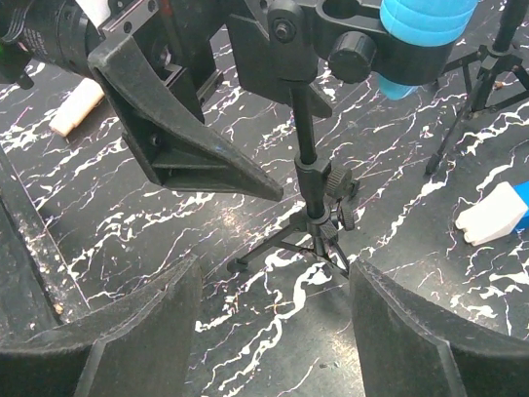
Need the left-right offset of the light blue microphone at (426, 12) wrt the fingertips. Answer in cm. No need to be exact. 5 centimeters to the right or so.
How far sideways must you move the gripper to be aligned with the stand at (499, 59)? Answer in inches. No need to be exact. Should be 8 inches to the right.
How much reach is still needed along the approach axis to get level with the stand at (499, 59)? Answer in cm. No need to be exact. 26 centimeters forward.
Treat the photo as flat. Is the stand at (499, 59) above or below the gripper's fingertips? In the photo, the stand at (499, 59) is above the gripper's fingertips.
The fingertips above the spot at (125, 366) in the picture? Yes.
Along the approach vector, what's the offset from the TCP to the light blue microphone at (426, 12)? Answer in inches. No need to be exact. Something like 2 inches.
